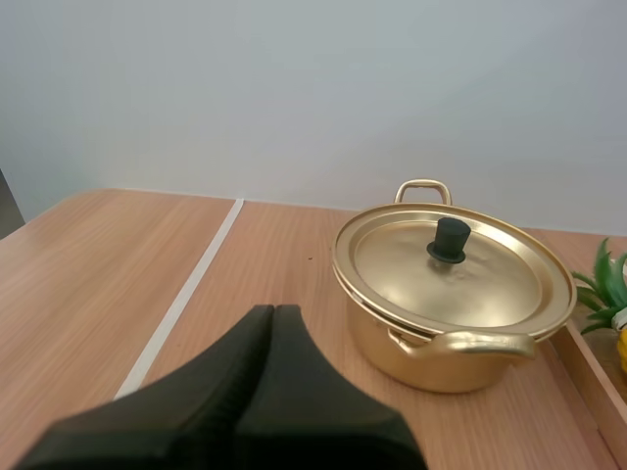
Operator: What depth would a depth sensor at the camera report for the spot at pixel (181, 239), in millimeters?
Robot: 416
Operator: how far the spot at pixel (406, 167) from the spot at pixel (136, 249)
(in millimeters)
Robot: 316
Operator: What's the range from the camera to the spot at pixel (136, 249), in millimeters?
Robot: 394
